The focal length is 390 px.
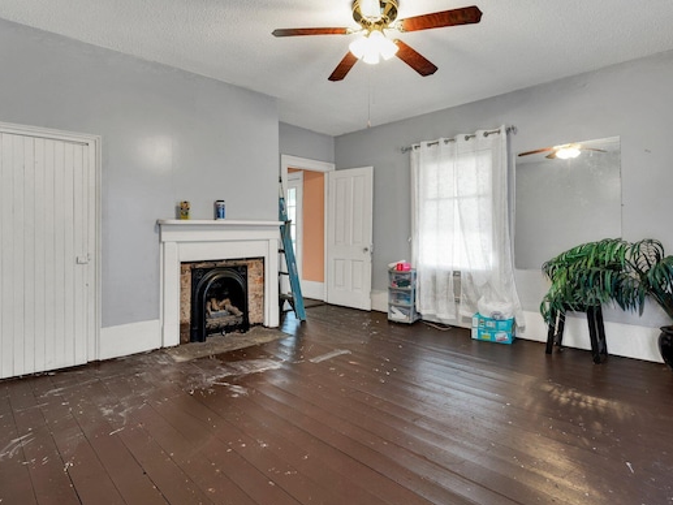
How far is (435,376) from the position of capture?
10.5ft

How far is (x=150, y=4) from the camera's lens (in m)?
2.78

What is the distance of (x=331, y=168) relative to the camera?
6.31 metres

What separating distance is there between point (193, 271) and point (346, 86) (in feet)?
8.56

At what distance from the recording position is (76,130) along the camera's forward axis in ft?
10.8

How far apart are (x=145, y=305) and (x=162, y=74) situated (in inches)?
89.1

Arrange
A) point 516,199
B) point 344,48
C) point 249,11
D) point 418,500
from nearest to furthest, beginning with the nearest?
point 418,500
point 249,11
point 344,48
point 516,199

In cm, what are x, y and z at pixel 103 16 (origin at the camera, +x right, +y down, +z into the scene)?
(-179, -182, 293)

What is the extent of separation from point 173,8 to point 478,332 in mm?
4162

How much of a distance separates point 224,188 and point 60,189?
1533 millimetres

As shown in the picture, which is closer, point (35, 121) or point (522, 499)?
point (522, 499)

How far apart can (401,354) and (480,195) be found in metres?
2.11

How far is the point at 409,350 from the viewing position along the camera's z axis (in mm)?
3910

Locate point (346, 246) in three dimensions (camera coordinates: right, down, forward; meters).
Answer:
(0.16, -0.09, 6.07)

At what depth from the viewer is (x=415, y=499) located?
5.60 feet

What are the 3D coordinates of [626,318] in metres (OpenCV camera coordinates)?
(2.77, 0.63, 3.77)

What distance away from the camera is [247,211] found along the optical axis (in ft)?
14.9

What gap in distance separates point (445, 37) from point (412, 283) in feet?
9.41

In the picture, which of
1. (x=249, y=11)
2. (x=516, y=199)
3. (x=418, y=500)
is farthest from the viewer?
(x=516, y=199)

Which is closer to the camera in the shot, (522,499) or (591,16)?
(522,499)

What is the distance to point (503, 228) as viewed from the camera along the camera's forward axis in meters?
4.42

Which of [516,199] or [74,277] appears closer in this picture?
[74,277]

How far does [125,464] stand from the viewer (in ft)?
6.33
